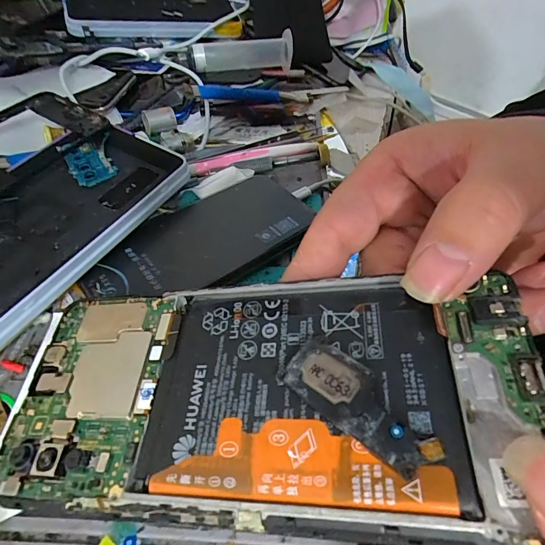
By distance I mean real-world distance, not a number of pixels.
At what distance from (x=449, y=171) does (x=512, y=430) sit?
0.295 feet

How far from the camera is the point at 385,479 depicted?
0.292 feet

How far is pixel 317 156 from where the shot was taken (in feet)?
1.05

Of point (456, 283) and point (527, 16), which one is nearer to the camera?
point (456, 283)

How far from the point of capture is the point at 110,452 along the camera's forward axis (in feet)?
0.37

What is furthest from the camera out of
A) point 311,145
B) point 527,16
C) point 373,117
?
point 527,16

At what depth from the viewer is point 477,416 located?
9.7 cm

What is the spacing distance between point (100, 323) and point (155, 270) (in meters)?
0.09

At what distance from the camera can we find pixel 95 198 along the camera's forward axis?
0.832 ft

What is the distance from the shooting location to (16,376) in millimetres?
202

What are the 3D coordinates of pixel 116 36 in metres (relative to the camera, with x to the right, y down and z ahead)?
(-0.165, -0.250, 0.396)

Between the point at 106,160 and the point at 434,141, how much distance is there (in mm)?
222

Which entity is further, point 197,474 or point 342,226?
point 342,226

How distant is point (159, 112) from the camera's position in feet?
1.04

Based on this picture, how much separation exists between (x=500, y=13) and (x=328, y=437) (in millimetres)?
1116

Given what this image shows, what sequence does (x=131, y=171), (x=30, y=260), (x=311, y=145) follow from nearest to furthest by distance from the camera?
(x=30, y=260) < (x=131, y=171) < (x=311, y=145)

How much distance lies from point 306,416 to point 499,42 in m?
1.11

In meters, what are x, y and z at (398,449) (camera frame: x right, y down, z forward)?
(0.030, 0.042, 0.089)

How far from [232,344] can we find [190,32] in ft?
1.39

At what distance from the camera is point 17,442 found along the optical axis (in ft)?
0.40

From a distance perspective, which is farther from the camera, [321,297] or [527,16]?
[527,16]

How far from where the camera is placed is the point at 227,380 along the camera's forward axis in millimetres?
115

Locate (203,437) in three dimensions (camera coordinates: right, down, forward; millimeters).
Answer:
(-20, 47, 106)
